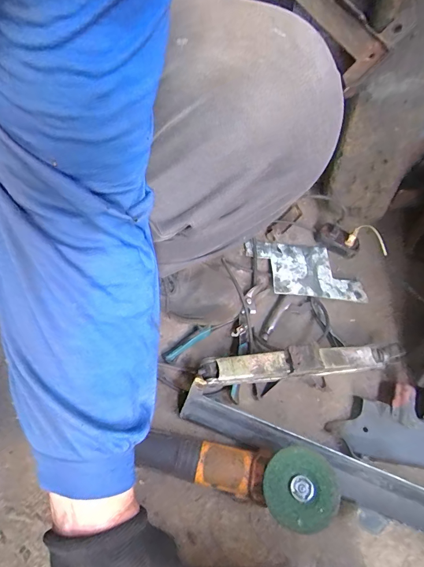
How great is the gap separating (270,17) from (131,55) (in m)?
0.09

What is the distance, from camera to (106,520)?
0.26m

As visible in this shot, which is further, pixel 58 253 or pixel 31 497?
pixel 31 497

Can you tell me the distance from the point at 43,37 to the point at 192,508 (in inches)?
22.52

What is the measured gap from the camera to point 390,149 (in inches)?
23.75

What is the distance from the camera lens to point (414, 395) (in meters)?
0.56

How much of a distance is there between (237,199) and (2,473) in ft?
1.78

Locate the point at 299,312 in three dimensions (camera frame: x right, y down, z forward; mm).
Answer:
(178, 58, 673)

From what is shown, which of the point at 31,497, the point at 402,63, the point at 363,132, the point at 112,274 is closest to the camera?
the point at 112,274

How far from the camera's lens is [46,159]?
0.20 m

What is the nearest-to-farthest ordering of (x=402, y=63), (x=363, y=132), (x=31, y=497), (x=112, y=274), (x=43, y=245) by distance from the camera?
(x=43, y=245)
(x=112, y=274)
(x=31, y=497)
(x=402, y=63)
(x=363, y=132)

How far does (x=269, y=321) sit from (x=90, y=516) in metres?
0.44

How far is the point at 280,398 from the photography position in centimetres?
57.8

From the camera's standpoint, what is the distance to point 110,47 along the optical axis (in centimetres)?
17.3

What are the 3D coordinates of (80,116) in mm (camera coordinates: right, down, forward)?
(-74, -94, 187)

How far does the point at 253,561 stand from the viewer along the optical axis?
0.47 m

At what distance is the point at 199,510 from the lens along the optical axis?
1.639 ft

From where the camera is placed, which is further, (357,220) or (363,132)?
(357,220)

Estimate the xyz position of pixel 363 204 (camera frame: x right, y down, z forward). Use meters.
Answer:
(0.323, -0.168, 0.706)

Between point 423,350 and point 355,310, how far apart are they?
13.6cm

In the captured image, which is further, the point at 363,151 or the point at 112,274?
the point at 363,151

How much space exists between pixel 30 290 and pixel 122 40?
16.3 cm

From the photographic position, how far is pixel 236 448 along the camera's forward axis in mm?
488
